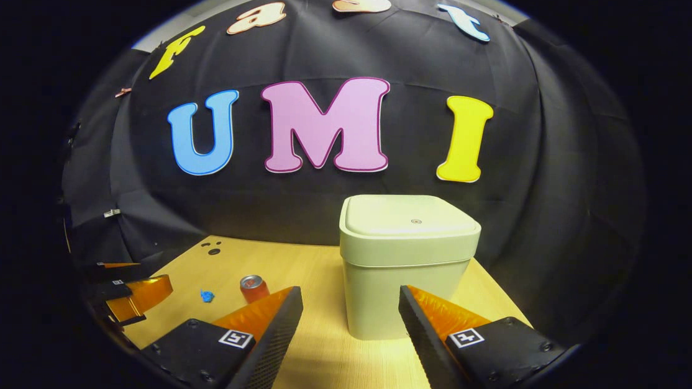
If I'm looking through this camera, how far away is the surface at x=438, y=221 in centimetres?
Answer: 24.6 centimetres
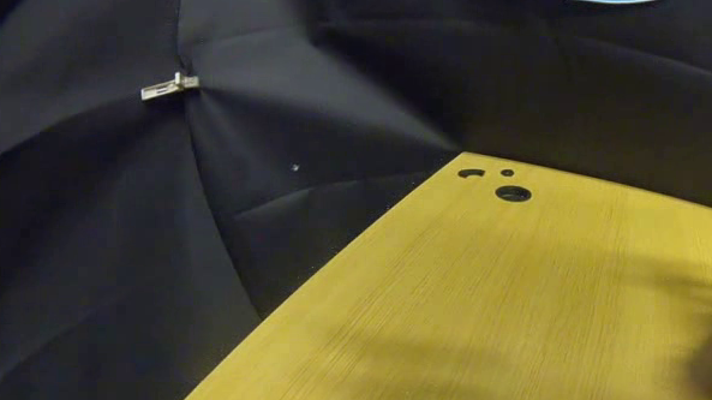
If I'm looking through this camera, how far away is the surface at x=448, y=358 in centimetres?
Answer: 28.3 centimetres
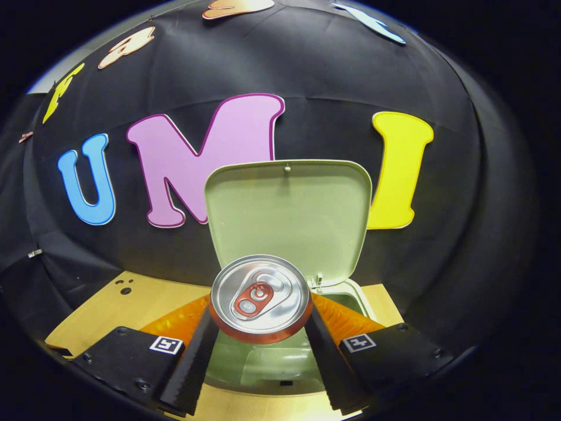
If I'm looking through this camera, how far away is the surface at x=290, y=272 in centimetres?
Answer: 9.6 centimetres
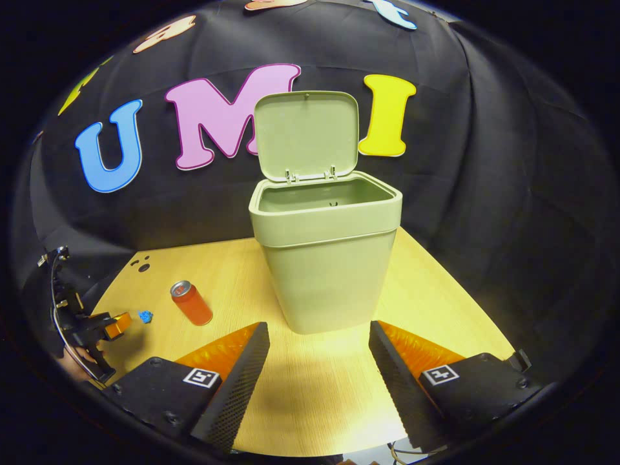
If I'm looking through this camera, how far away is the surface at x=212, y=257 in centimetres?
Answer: 64.1 centimetres
